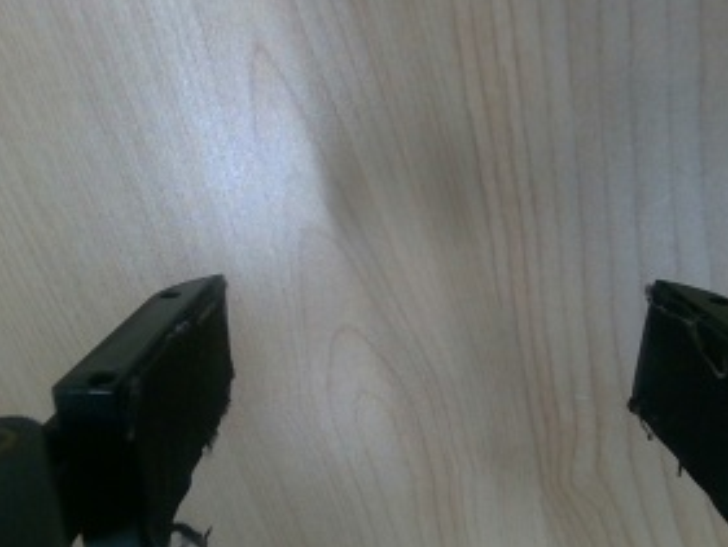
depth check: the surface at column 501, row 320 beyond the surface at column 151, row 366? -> Yep.
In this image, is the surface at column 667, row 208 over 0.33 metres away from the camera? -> Nope.
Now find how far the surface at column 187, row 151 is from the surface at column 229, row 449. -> Roughly 0.092 metres.
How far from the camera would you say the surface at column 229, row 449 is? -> Roughly 0.176 metres.
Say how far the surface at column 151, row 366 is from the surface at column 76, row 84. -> Roughly 0.101 metres.
